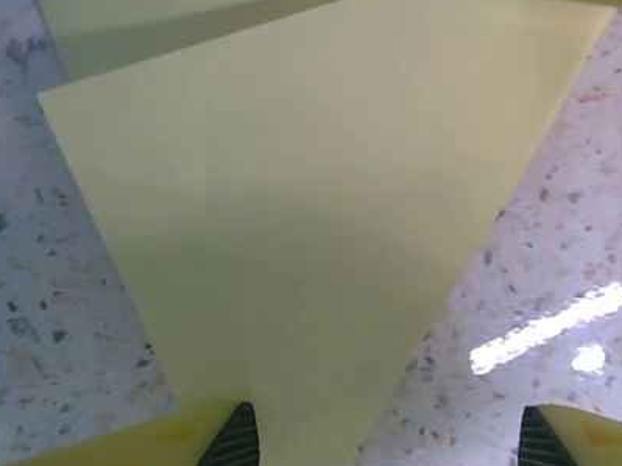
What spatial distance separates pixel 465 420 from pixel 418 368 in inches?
0.58

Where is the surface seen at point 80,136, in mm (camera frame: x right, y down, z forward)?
(-38, -16, 104)

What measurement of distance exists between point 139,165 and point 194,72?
1.8cm

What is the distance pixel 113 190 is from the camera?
0.345ft

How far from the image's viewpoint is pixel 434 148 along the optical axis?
0.350ft

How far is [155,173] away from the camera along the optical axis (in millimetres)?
105

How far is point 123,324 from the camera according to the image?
109 millimetres

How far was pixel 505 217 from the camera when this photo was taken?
11.4cm

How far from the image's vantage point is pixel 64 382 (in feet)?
0.36

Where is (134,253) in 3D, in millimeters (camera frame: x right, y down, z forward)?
(-29, 3, 107)

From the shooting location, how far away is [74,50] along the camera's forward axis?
4.03 inches

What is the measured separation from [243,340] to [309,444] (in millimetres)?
24

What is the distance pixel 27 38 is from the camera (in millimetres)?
102

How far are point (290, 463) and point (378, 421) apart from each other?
1.8cm

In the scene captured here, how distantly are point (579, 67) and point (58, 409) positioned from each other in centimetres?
11.1

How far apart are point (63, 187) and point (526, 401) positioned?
0.311 ft

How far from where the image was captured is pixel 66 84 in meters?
0.10

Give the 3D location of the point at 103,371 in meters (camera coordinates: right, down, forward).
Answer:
(-0.035, 0.024, 0.110)
